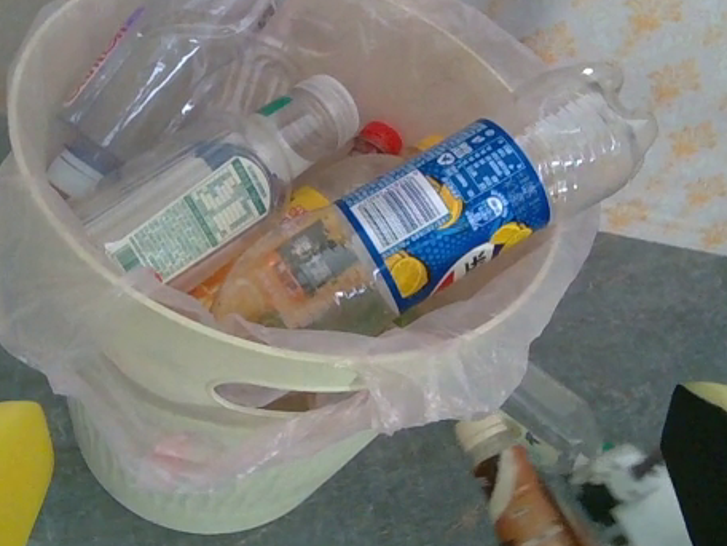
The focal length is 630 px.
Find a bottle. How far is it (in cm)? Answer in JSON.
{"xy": [348, 264], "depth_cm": 25.0}
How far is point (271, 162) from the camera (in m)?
0.295
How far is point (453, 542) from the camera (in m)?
0.475
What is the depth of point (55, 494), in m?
0.418
